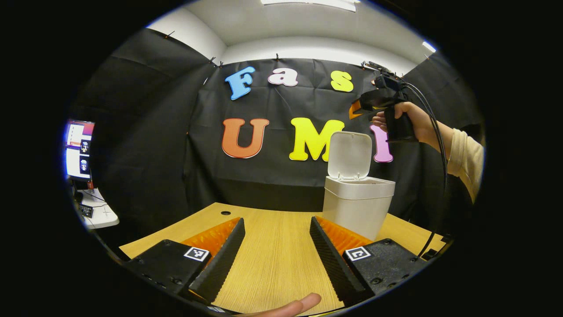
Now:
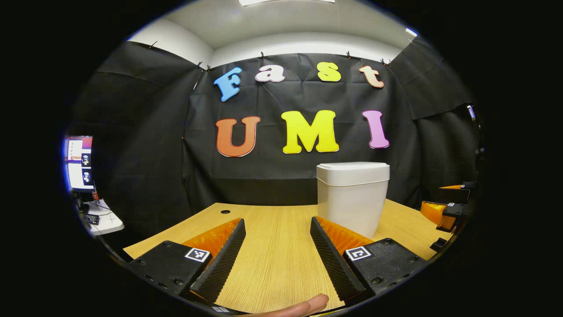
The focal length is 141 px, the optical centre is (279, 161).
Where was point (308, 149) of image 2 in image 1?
[315, 157]
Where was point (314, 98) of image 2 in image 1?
[325, 107]
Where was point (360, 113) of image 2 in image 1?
[368, 126]
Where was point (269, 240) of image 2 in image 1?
[272, 246]
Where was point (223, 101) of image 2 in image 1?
[233, 99]
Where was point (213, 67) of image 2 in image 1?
[225, 63]
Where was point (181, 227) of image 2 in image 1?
[180, 226]
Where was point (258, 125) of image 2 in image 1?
[266, 128]
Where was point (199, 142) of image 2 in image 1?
[204, 140]
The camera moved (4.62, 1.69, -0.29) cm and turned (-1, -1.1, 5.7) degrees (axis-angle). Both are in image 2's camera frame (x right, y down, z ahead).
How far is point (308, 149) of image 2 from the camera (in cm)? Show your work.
Match in image 1: (315, 157)
Lens distortion: small
Corrected for the turn = (315, 157) rotated by (1, 1.1, -5.7) degrees = (317, 151)
Disparity in x = 317 − 308 = 9 px, too small to triangulate
Estimated depth ≈ 79.9 cm
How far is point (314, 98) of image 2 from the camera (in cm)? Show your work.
Match in image 1: (325, 107)
Lens distortion: too large to triangulate
Estimated depth ≈ 81.7 cm
